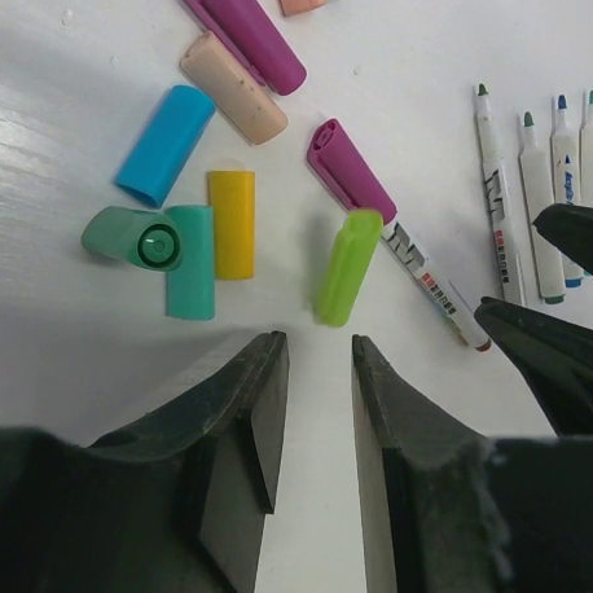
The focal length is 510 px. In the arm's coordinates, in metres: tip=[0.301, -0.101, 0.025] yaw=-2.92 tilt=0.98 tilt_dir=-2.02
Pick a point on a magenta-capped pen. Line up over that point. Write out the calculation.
Magenta-capped pen: at (334, 158)
Going straight down, the gripper lands at: (275, 328)
Offset right in the picture ≈ 0.017 m
Offset up in the picture ≈ 0.055 m
Picture right, in the arm's axes = (cos(yaw), sin(yaw)) = (cos(-2.92), sin(-2.92)) = (-0.976, -0.220)
Picture up, in the arm's axes = (-sin(yaw), cos(yaw)) = (0.220, -0.976)
Move = offset right · picture right + offset up · picture up = 0.017 · (-0.976, -0.220) + 0.055 · (0.220, -0.976) = (-0.004, -0.057) m
New position = tip + move = (0.301, -0.101) + (-0.004, -0.057) = (0.297, -0.158) m
Length of the move = √((-0.004)² + (-0.057)²) = 0.057 m
Already lined up (within 0.02 m)? 0.057 ≥ 0.02, so no
